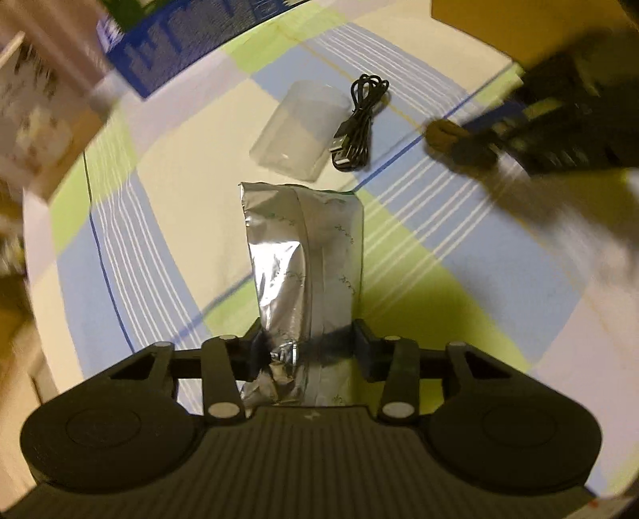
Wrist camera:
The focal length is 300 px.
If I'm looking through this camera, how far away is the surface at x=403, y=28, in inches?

10.1 inches.

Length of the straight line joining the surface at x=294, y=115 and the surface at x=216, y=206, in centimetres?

10.2 centimetres.

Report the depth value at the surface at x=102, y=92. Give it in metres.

0.329 metres.

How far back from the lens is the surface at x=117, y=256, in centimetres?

22.5 centimetres.

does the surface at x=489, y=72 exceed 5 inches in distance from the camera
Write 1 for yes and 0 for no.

1

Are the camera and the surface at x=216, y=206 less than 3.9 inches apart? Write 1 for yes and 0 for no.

0

